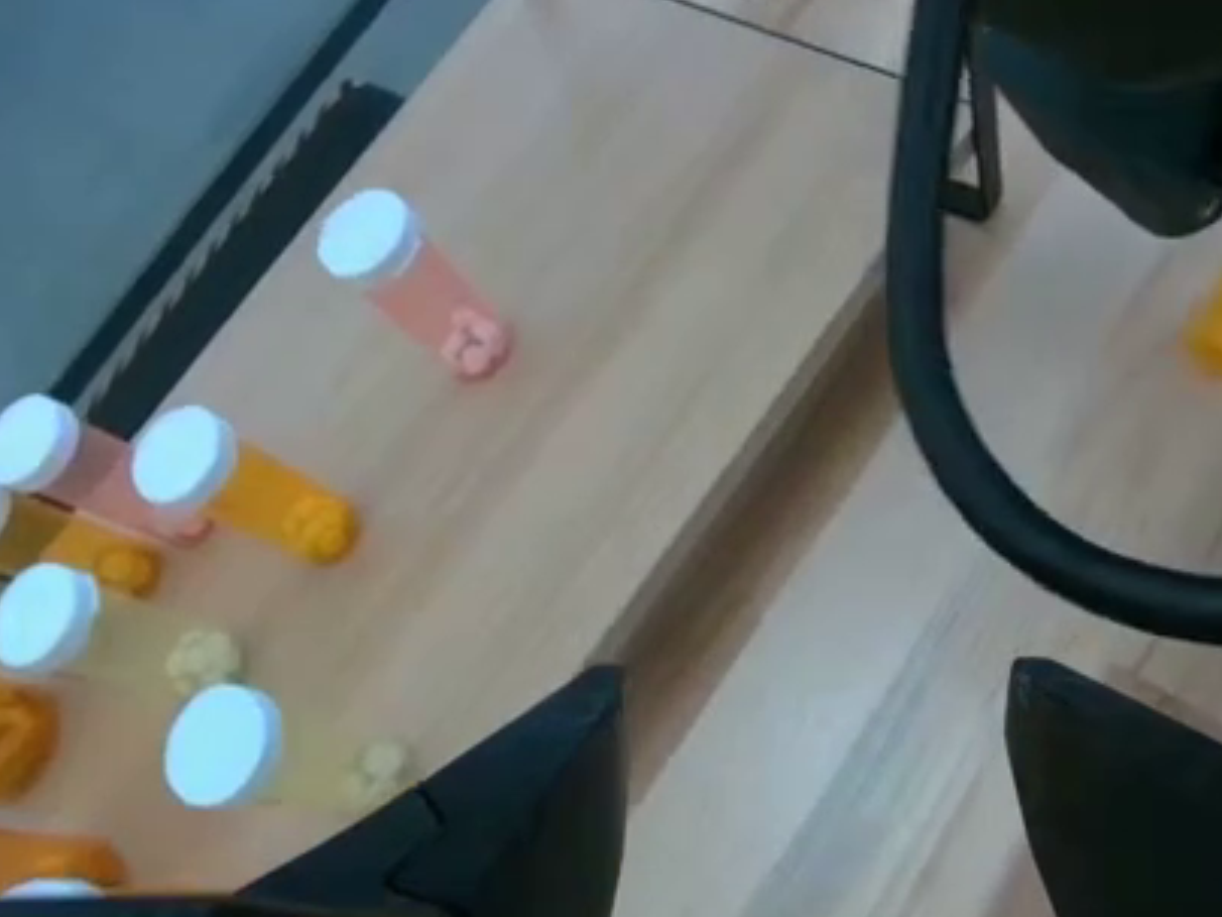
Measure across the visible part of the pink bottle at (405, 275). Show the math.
Physical size ≈ 6.5 cm
Edge pixels: (337, 207), (497, 367)
Size in pixels = √((497 − 337)² + (367 − 207)²) = 226 px
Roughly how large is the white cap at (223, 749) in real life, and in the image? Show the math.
Physical size ≈ 2.7 cm
Edge pixels: (223, 685), (223, 806)
Size in pixels = 806 − 685 = 121 px
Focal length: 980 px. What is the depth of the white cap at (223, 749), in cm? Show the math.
Distance from the camera = focal length × physical size ÷ size in pixels = 980 × 2.7 ÷ 121 = 21.9 cm
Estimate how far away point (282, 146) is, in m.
1.754
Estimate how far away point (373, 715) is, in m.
0.278
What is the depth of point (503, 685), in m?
0.269
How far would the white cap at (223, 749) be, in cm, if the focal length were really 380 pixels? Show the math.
Distance from the camera = focal length × physical size ÷ size in pixels = 380 × 2.7 ÷ 121 = 8.5 cm
